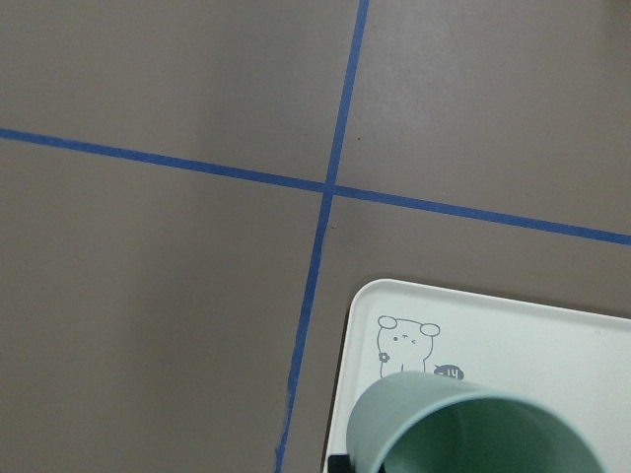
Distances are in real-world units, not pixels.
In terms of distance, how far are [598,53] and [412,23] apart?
7.82 inches

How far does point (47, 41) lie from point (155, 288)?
0.281 meters

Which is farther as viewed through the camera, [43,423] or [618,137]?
[618,137]

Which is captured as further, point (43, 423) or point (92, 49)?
point (92, 49)

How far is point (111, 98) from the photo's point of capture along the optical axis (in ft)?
1.518

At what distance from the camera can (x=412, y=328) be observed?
438 mm

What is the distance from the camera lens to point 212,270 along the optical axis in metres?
0.445

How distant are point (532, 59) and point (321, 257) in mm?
303

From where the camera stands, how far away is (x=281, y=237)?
0.450 meters

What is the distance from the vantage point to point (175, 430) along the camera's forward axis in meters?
0.428

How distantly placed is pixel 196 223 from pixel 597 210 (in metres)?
0.402

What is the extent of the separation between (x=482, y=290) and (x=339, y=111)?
22.9 centimetres

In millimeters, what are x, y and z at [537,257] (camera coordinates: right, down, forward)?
(220, 23, 451)

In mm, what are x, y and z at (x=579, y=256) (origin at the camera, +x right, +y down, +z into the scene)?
(262, 22, 452)

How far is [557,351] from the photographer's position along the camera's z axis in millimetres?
438

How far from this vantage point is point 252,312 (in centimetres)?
44.1

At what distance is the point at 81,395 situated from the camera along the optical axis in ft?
1.412

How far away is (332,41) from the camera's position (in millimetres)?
473

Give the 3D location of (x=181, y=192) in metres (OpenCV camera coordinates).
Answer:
(-0.133, -0.042, 0.453)

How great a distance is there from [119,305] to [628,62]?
22.70 inches
